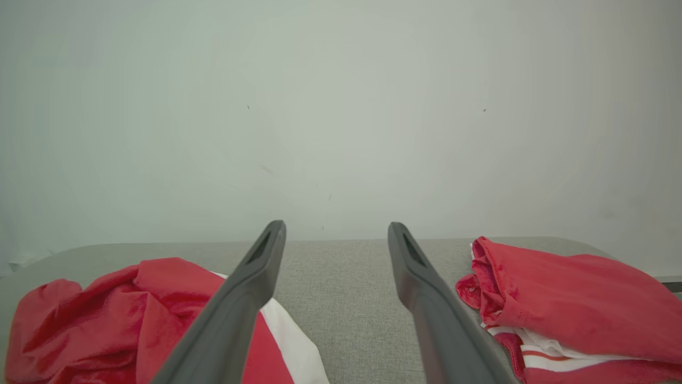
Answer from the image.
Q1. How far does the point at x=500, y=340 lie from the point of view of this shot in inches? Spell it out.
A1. Nine inches.

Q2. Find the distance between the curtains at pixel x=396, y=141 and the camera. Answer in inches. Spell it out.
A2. Not in this picture.

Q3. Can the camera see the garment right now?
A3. Yes.

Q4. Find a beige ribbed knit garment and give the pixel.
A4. Not in the image.

